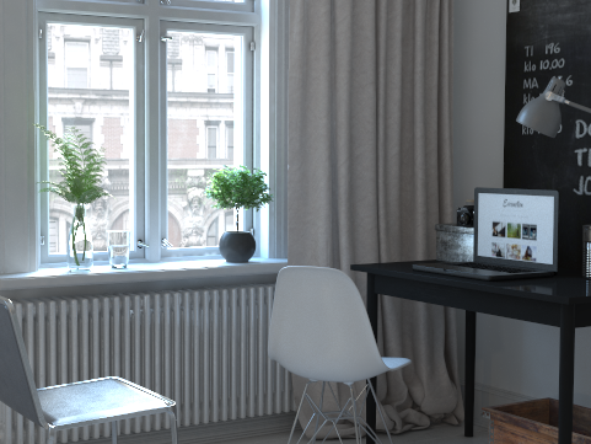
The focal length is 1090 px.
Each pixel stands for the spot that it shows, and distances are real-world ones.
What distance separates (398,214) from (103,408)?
1942mm

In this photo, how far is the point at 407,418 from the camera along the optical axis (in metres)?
4.78

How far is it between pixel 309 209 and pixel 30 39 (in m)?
1.32

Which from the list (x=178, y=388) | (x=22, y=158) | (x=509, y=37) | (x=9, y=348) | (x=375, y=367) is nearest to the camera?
(x=9, y=348)

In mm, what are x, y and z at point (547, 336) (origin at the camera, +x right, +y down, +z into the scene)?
(1042, 474, 4570)

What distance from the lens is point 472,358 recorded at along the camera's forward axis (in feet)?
15.3

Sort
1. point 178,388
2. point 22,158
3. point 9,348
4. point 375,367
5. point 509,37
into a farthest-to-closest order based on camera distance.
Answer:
point 509,37 > point 178,388 > point 22,158 > point 375,367 > point 9,348

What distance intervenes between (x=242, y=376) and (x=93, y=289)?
28.5 inches

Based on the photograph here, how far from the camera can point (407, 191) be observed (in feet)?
15.8

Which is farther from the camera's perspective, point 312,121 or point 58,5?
point 312,121

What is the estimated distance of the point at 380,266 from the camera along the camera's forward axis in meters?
4.34

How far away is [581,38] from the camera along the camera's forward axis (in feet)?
14.1

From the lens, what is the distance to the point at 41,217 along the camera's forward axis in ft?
13.9

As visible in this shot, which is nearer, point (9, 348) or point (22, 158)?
point (9, 348)

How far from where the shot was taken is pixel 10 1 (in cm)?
401

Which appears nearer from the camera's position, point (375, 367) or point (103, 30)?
point (375, 367)

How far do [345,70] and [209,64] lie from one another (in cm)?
59

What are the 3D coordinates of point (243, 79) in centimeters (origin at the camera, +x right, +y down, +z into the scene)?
(-22, -62, 471)

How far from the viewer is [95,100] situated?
4.36m

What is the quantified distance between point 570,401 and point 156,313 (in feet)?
5.33

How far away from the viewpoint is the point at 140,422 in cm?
426

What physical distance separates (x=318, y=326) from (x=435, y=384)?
47.7 inches

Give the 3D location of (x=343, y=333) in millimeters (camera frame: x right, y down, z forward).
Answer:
(162, 380, 3717)
